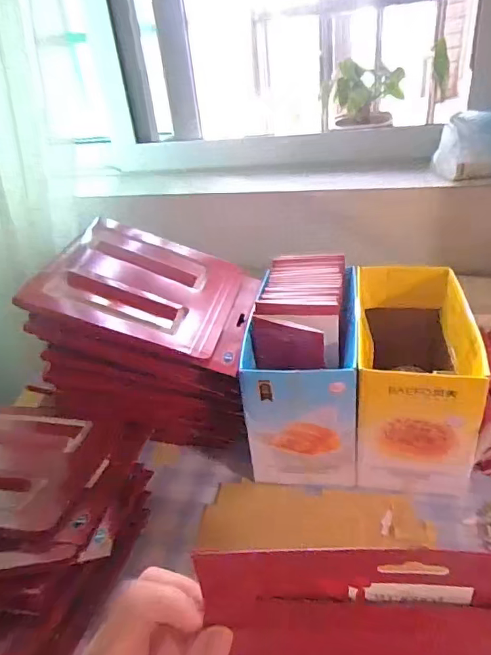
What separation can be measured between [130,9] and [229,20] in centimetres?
25.0

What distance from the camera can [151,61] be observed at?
0.835m

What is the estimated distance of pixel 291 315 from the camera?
0.488m

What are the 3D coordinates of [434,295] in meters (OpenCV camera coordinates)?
(0.237, -0.040, 0.597)

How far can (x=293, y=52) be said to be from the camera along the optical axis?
0.988 metres

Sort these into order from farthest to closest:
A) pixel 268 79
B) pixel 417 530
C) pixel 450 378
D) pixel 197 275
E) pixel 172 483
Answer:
1. pixel 268 79
2. pixel 197 275
3. pixel 172 483
4. pixel 417 530
5. pixel 450 378

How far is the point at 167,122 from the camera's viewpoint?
0.890m

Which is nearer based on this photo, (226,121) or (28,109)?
(28,109)

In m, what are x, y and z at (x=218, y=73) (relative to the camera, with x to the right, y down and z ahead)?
(-0.056, -0.533, 0.999)

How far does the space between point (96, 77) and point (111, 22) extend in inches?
3.53

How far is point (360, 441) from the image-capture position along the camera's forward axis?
481 millimetres

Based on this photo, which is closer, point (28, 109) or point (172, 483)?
point (172, 483)

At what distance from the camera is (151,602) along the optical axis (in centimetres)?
22.6

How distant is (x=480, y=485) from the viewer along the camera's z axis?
1.646ft

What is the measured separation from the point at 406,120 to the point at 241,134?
35.3 cm

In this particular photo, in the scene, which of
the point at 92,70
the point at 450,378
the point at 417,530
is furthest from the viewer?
the point at 92,70

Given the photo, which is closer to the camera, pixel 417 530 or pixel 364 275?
pixel 417 530

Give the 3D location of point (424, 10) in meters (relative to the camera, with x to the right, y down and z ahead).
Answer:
(0.337, -0.596, 0.896)

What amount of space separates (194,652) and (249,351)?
0.306m

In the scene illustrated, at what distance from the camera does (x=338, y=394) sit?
0.447 meters

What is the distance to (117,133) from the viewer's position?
82.6 cm

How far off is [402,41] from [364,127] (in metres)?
0.194

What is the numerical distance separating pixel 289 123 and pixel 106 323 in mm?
772
